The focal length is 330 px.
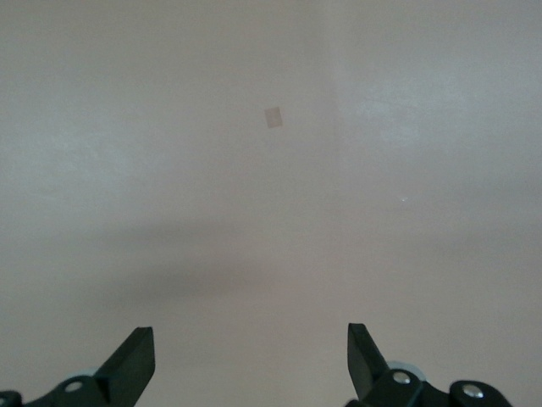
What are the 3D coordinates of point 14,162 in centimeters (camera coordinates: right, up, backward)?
(-42.7, 7.4, -53.7)

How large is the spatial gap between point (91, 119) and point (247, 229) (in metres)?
0.31

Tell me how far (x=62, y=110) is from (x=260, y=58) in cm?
32.9

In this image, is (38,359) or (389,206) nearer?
(389,206)

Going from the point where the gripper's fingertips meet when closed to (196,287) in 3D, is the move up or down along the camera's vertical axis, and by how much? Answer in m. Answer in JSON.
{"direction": "down", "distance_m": 0.073}

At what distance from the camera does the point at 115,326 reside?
569 millimetres

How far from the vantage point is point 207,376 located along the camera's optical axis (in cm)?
57.7

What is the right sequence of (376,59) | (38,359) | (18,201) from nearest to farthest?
(376,59) → (18,201) → (38,359)

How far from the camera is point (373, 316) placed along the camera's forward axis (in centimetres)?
55.5

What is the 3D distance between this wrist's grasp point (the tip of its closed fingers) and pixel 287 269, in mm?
388

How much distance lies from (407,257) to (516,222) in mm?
182

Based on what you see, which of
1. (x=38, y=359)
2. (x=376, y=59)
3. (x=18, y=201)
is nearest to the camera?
(x=376, y=59)

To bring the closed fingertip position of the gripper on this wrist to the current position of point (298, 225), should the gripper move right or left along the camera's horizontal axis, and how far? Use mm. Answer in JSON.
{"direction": "right", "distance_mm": 51}

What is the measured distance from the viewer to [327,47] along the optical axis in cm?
50.2

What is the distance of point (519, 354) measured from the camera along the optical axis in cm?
55.8

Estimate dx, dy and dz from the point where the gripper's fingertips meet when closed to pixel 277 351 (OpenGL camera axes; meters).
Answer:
(0.017, -0.188, -0.403)

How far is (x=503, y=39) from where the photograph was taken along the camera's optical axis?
19.45 inches

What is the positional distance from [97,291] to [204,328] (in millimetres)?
195

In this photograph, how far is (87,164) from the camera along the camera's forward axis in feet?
1.75

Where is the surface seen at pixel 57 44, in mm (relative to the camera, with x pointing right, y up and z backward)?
(-340, 255, -511)

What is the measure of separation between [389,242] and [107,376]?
49.2cm

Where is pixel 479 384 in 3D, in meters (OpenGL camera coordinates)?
(0.061, -0.052, -0.096)

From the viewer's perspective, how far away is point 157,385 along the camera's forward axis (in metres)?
0.58

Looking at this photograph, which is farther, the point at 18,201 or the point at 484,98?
the point at 18,201

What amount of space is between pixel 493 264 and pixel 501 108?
0.822 ft

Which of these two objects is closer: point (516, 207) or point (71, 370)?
point (516, 207)

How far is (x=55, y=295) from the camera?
565mm
